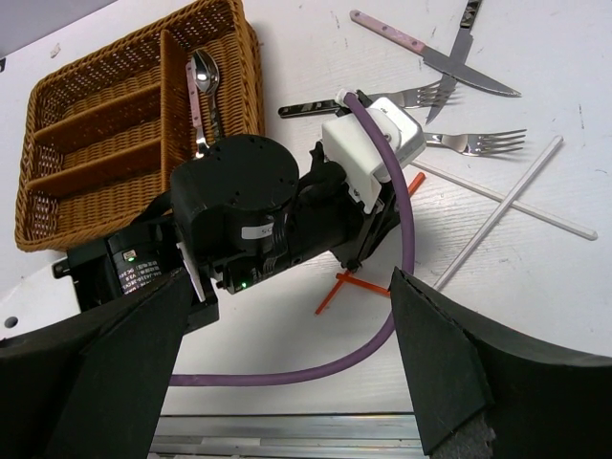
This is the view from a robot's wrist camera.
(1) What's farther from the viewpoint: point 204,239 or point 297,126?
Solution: Point 297,126.
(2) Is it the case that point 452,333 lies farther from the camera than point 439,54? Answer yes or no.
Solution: No.
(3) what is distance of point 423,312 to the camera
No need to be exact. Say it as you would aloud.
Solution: Eleven centimetres.
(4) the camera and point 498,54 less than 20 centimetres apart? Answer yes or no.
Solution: No.
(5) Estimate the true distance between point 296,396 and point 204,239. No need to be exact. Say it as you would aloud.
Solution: Twenty-five centimetres.
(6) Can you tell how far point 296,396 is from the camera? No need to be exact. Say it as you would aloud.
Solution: Forty centimetres.
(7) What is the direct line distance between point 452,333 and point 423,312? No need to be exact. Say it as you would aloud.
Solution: Two centimetres.
